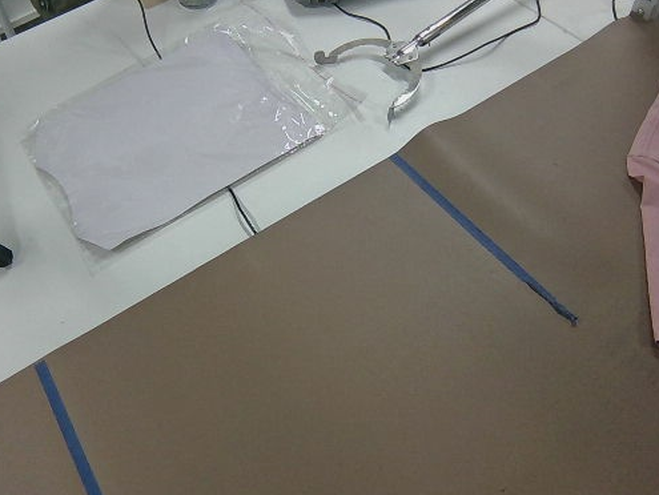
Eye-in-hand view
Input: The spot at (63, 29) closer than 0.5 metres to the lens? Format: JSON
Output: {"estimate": false}
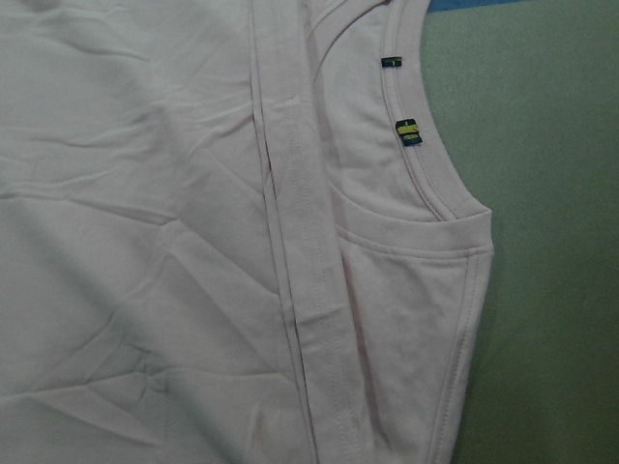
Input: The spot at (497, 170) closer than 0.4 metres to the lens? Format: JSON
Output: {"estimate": true}
